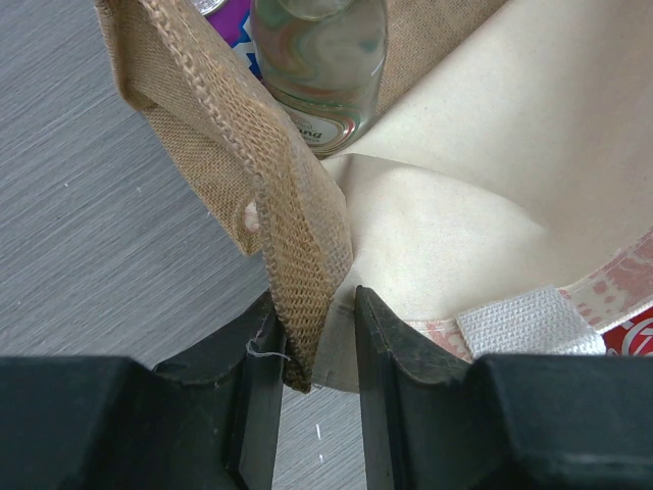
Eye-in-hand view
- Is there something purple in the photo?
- Yes, near the top.
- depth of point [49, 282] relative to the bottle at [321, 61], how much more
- 11.4 centimeters
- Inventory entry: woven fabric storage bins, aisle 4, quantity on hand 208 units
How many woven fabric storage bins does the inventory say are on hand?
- The inventory lists 208 units on hand.
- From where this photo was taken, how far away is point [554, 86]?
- 22.4 centimeters
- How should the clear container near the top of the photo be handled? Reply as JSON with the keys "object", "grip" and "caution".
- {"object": "clear container", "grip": "hold it gently but firmly around its sides", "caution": "it may be breakable, so avoid squeezing hard or knocking it"}
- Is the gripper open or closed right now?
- Mostly closed, pinching the fabric.
